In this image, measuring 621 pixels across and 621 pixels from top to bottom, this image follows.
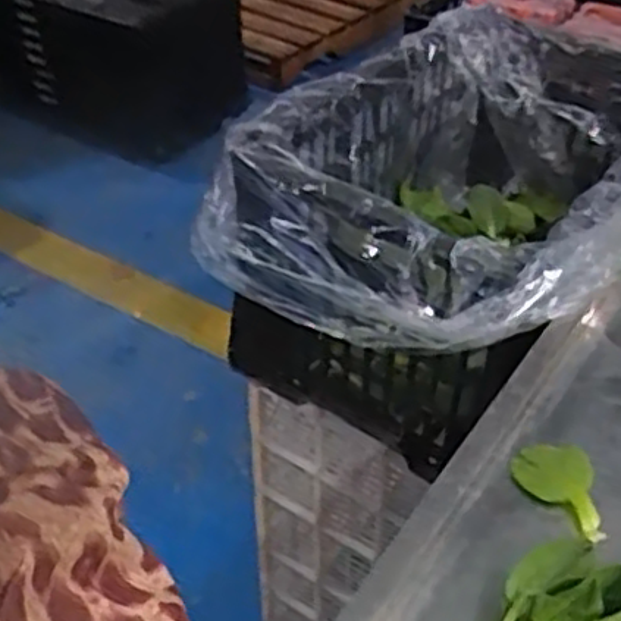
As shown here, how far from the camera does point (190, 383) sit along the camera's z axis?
1804mm

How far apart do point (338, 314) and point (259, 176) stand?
0.488 ft

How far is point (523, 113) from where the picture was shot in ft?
3.618

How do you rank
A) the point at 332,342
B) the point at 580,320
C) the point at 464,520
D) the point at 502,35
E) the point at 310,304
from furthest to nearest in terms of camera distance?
the point at 502,35 > the point at 332,342 > the point at 310,304 > the point at 580,320 > the point at 464,520

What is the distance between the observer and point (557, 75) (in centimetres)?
105.6

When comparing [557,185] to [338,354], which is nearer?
[338,354]

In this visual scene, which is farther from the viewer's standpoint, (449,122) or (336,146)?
(449,122)

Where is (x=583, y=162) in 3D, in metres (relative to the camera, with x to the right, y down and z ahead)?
(0.341, -0.185, 1.113)

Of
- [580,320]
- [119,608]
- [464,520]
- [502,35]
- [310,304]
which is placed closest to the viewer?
[119,608]

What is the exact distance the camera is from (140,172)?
2416mm

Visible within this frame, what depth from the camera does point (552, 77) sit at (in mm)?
1061

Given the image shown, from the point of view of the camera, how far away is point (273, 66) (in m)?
2.725

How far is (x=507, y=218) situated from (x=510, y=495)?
628 mm

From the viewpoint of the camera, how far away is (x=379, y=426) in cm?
94.0

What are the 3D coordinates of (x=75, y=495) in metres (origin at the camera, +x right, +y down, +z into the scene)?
(-0.087, 0.069, 0.340)

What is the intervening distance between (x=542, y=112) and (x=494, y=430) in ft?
1.993

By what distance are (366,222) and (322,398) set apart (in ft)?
0.898

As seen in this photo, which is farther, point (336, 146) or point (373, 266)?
point (336, 146)

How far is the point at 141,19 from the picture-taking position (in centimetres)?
215.2

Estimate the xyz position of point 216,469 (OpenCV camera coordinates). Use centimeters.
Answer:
(-18.2, 30.8, 176.1)

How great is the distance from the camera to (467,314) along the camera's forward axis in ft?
2.229

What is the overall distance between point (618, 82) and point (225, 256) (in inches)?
20.29

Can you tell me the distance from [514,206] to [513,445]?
60.0 centimetres
